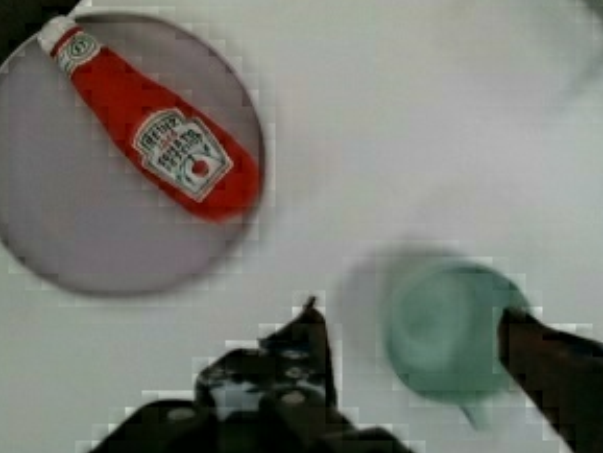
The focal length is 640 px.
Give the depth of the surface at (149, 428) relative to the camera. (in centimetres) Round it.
10
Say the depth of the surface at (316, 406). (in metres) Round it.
0.11
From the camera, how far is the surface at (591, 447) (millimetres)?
135
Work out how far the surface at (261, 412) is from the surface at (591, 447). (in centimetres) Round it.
7
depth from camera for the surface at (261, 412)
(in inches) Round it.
4
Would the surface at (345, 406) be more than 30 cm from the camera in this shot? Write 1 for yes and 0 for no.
1
